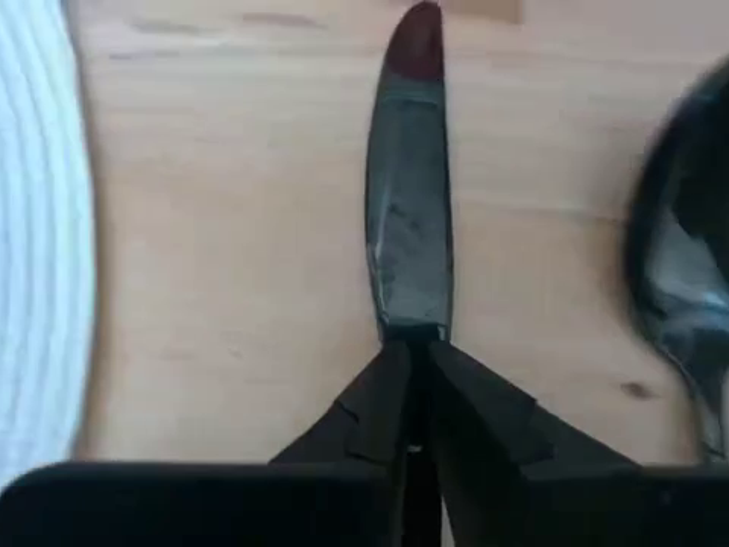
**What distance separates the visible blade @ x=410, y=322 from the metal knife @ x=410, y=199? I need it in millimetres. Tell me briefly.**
Close to 28 millimetres.

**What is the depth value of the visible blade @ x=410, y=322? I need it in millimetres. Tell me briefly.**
Roughly 112 millimetres from the viewpoint.

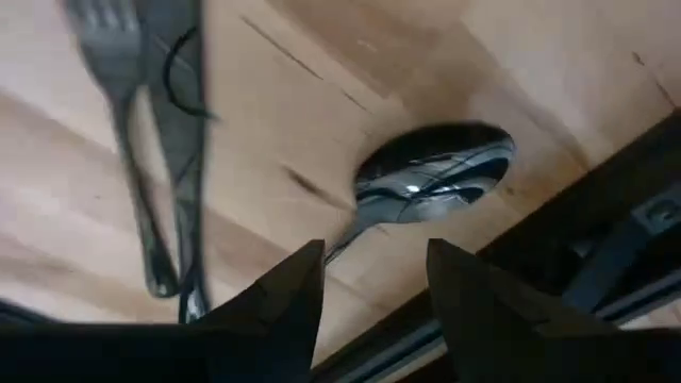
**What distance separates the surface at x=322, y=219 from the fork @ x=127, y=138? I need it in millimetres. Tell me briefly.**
Close to 91 millimetres.

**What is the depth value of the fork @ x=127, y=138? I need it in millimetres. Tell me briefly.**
Roughly 144 millimetres from the viewpoint.

